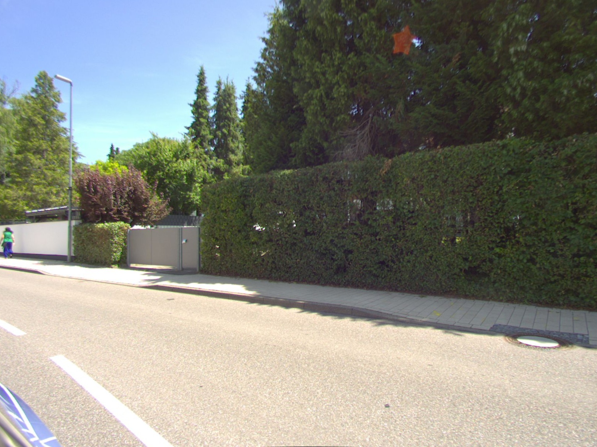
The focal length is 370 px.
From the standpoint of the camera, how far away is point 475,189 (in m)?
6.58

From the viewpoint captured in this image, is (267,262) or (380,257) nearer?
(380,257)

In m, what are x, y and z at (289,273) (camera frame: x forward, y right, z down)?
(9.48, -0.22, 1.25)

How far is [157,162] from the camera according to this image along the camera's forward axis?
67.9ft

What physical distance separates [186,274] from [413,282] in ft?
26.6

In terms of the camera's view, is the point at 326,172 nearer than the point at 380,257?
No

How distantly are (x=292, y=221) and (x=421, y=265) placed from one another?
3314 mm

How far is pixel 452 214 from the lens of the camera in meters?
6.81

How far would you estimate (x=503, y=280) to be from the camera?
6425 millimetres

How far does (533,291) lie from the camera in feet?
20.3

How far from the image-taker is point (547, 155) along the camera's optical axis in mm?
5911

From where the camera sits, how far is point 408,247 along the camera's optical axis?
742cm

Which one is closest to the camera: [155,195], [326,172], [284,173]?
[326,172]

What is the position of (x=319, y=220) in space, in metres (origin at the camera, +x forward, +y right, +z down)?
(8.86, 0.50, -0.07)

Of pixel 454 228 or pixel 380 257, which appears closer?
pixel 454 228

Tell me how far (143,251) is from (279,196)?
7.61m

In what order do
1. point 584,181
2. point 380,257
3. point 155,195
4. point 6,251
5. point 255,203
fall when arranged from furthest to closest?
point 6,251 → point 155,195 → point 255,203 → point 380,257 → point 584,181

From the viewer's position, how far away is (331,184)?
8.47 m

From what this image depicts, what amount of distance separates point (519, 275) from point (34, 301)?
986cm

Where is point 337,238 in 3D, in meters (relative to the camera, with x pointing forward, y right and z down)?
(8.67, 0.92, 0.35)

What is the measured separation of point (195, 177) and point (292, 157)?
36.6ft

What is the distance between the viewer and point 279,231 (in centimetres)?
953

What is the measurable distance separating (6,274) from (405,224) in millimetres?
15711
